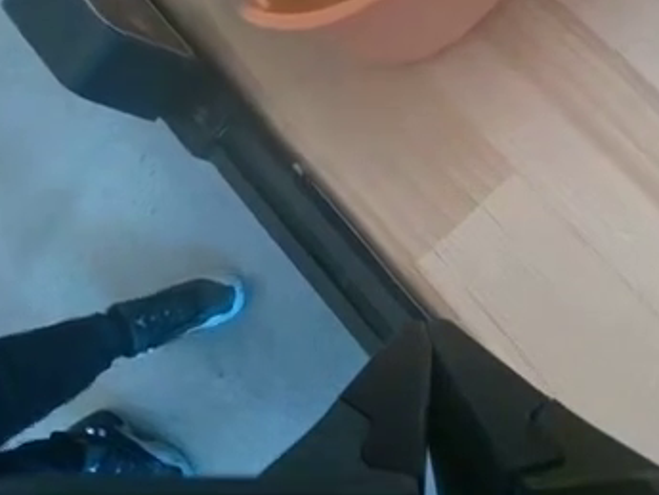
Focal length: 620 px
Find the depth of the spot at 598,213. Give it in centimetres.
18.7
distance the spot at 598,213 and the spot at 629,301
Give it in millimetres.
28
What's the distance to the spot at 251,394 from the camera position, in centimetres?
98.7
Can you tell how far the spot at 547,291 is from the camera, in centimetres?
19.2
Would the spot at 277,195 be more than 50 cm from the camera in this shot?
No.
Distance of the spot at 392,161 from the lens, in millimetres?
213
